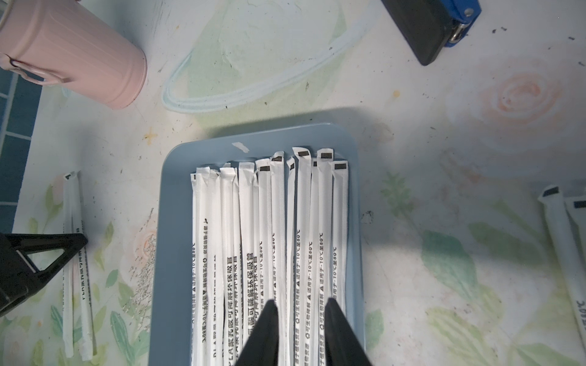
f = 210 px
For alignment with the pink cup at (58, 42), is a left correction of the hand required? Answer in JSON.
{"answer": true}

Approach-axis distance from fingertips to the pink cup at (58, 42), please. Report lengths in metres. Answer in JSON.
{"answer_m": 0.186}

